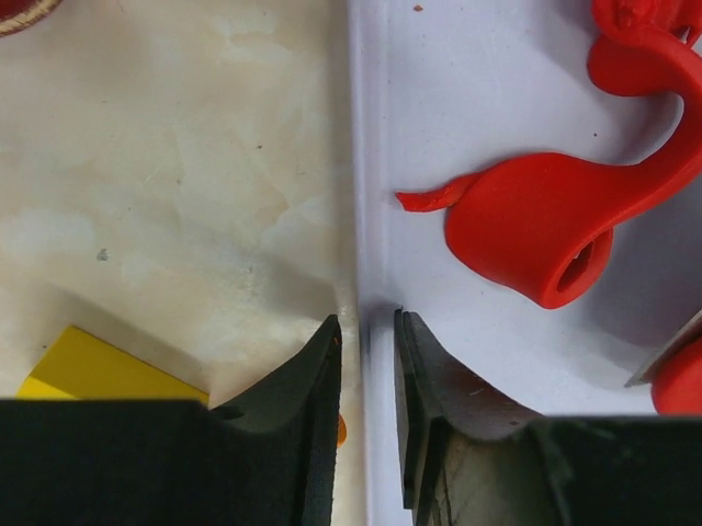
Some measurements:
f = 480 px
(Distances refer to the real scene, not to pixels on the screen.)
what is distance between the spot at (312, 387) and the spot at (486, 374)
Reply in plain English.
Straight-line distance, the spot at (312, 387) to the spot at (486, 374): 9.7 cm.

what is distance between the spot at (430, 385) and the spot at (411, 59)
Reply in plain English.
Straight-line distance, the spot at (430, 385) to the spot at (411, 59): 8.1 cm.

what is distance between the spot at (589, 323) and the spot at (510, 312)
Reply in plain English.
Straight-line distance, the spot at (589, 323) to the spot at (510, 312): 3.0 cm.

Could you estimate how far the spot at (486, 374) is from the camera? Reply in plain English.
Seen from the camera, the spot at (486, 374) lies at a depth of 16.8 cm.

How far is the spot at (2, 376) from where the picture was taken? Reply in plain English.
In camera coordinates, the spot at (2, 376) has a depth of 15.7 cm.

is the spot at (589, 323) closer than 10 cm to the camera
No

